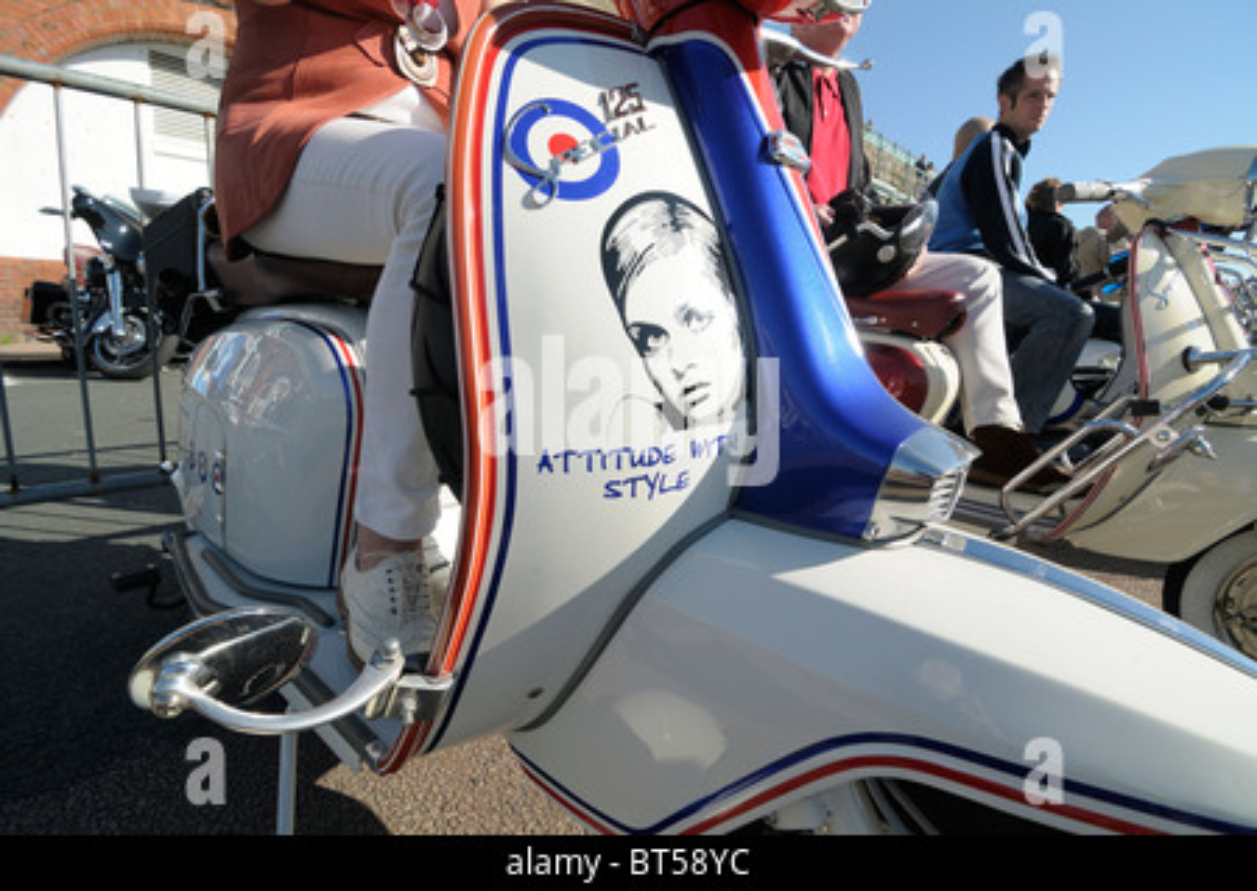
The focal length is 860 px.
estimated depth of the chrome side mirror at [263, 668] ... 0.840 metres
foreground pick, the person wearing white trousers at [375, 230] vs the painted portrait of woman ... the painted portrait of woman
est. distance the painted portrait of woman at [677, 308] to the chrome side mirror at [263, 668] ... 0.542 metres
